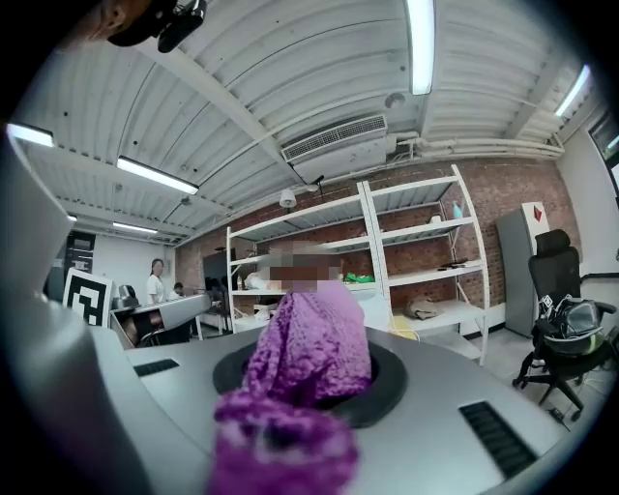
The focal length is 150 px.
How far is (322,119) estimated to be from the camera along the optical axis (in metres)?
1.405

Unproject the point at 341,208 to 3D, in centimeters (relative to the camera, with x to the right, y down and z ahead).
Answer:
(33.1, -46.6, 162.0)

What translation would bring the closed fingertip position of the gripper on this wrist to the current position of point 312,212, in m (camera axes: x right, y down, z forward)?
(0.005, -0.451, 1.441)

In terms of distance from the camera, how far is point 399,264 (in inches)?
67.67

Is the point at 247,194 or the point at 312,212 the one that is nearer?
the point at 312,212

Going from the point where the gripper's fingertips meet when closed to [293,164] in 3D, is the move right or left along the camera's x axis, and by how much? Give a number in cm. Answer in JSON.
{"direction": "left", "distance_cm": 26.0}

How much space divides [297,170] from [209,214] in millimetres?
2683

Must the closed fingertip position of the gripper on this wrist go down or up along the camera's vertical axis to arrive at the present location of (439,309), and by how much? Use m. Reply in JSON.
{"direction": "down", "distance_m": 0.596}

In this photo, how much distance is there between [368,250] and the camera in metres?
1.884

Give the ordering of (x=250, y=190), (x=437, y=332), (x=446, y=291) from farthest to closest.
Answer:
(x=250, y=190) → (x=446, y=291) → (x=437, y=332)

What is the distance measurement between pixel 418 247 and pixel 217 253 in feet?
10.456

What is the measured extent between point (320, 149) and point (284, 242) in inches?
58.21

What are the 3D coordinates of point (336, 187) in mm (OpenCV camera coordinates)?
(362, -975, 2177)

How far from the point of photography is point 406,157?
166.4 centimetres

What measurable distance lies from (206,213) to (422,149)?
4.409m

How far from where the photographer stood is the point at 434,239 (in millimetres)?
1571

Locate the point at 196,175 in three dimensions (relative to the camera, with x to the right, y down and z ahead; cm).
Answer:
(-190.4, -120.7, 186.7)

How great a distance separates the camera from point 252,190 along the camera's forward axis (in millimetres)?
2658

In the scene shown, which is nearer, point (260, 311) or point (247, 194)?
point (260, 311)

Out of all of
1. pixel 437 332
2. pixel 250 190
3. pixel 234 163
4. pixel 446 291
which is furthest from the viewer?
pixel 250 190

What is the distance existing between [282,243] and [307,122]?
69.61 inches

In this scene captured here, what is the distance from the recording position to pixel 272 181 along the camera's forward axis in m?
2.466

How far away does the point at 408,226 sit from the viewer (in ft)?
5.686

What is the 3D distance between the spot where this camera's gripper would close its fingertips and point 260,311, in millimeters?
2072

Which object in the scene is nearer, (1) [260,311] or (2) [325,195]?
(1) [260,311]

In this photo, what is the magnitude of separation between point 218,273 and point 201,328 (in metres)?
1.802

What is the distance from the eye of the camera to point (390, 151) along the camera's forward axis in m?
1.568
